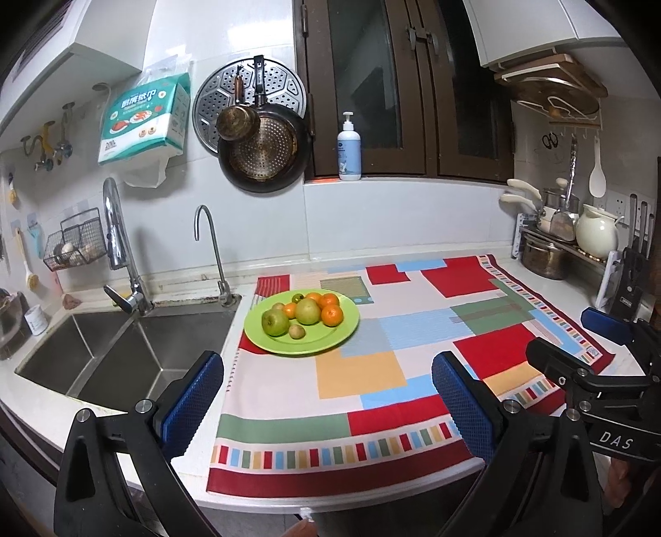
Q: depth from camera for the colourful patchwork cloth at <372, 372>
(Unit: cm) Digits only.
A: 36.5
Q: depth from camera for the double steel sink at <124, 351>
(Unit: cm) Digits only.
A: 44.1
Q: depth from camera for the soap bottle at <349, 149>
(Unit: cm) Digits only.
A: 58.8
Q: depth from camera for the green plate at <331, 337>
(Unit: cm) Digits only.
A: 42.8
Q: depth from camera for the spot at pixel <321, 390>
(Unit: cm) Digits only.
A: 33.8
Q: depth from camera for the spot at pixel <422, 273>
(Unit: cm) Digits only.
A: 66.9
